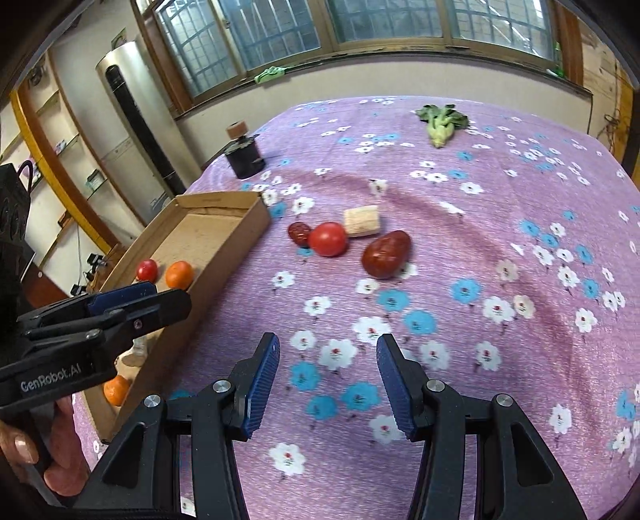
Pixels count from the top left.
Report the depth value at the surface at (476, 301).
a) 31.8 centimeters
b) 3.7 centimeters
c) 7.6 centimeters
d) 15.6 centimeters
d
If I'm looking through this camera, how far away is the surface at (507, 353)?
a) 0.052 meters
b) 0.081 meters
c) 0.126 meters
c
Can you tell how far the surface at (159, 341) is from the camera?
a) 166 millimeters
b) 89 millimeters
a
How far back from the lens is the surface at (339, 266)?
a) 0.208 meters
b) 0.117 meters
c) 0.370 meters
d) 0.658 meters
a
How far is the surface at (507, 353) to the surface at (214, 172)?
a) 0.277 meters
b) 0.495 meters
b
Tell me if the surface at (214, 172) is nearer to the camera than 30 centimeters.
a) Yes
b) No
b
